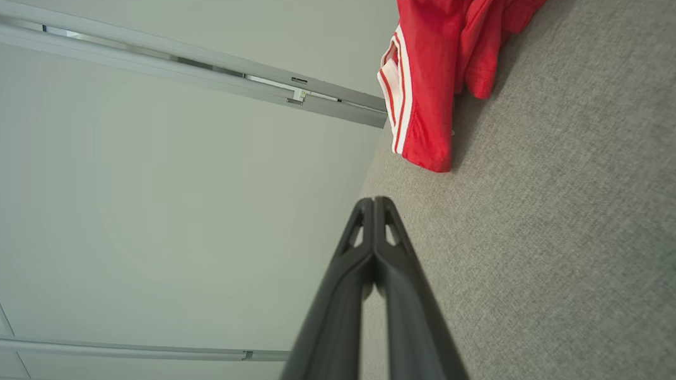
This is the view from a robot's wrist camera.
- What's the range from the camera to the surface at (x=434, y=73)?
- It's roughly 7.5in from the lens.
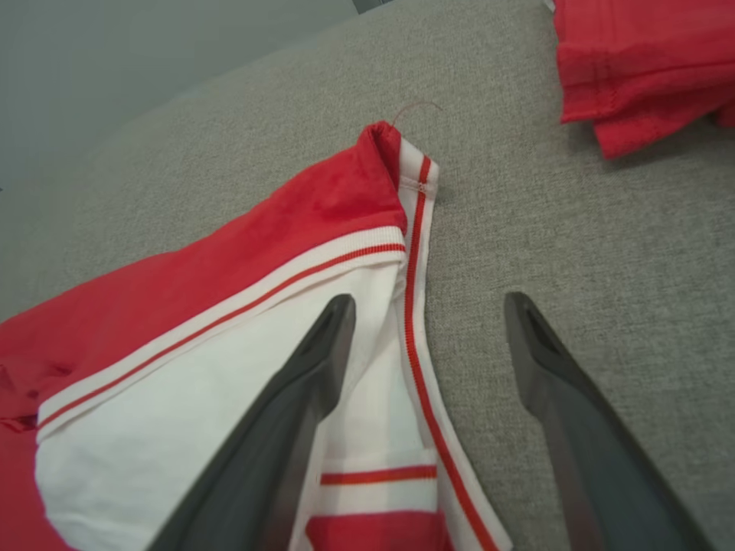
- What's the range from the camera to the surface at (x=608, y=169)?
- It's roughly 5.1in from the lens.
